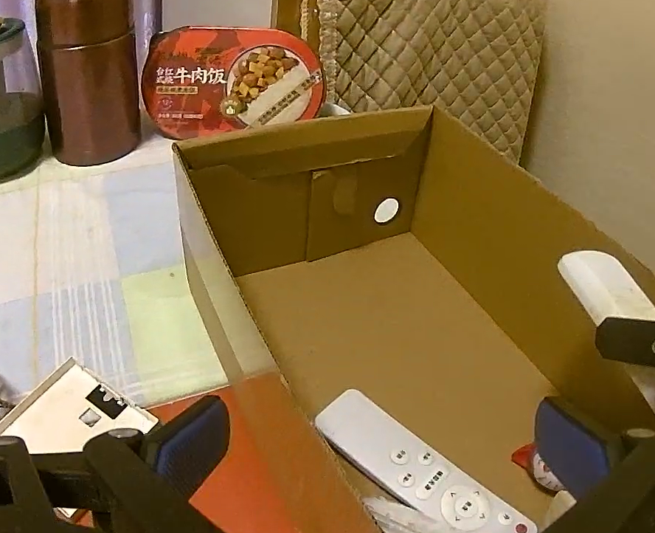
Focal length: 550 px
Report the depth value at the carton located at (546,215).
350 millimeters.

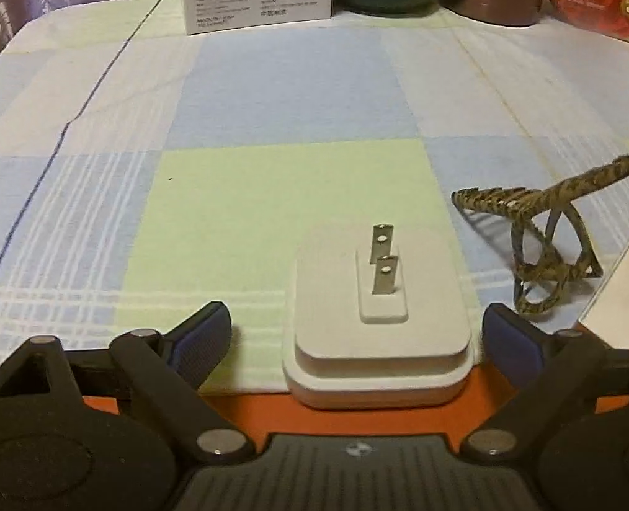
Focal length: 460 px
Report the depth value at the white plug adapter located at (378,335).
141 millimeters.

